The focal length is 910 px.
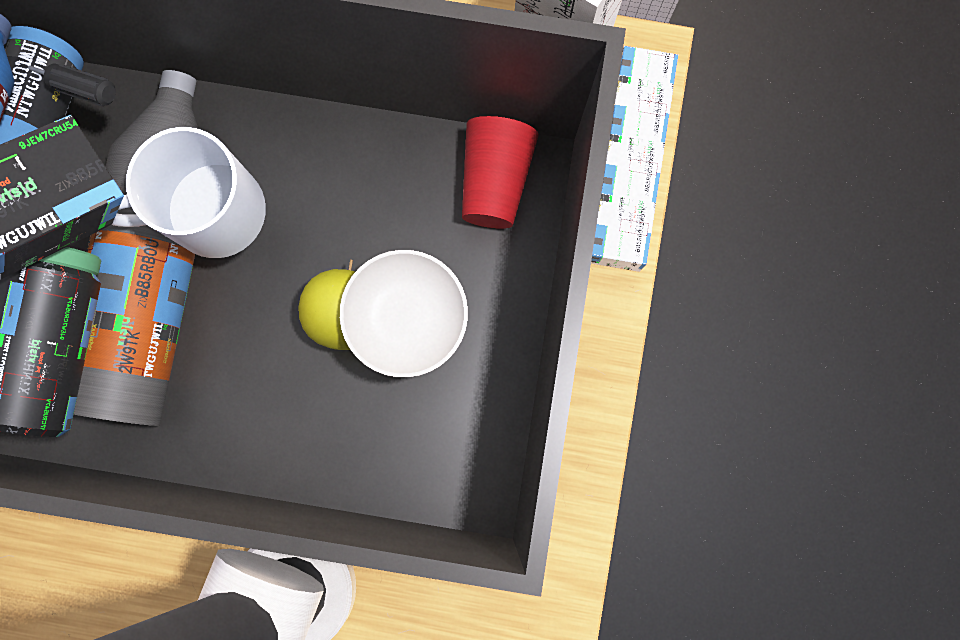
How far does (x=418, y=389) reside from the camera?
32.99 inches

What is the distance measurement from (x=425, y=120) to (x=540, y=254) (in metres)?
0.169

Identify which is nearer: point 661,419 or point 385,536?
point 385,536

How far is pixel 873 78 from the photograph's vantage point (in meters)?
1.840

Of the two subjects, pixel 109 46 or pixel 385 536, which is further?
pixel 109 46

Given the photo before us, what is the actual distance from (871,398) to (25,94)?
5.074ft

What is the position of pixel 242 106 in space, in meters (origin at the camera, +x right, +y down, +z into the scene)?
(-0.226, -0.203, 0.871)

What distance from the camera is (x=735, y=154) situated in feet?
5.969

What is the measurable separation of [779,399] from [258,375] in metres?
1.209

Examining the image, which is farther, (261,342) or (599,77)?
(261,342)

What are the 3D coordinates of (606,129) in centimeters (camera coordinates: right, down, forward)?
(8.9, -13.4, 64.5)

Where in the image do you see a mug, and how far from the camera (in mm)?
[193, 193], 776 mm

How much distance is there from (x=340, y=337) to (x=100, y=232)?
0.723 ft

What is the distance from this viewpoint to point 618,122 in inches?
32.91

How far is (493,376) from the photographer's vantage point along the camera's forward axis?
33.06 inches

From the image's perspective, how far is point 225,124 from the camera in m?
0.869

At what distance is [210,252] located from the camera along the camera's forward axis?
2.457 ft

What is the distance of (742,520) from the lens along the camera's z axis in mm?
1729

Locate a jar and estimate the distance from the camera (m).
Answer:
(45,341), 0.691 m
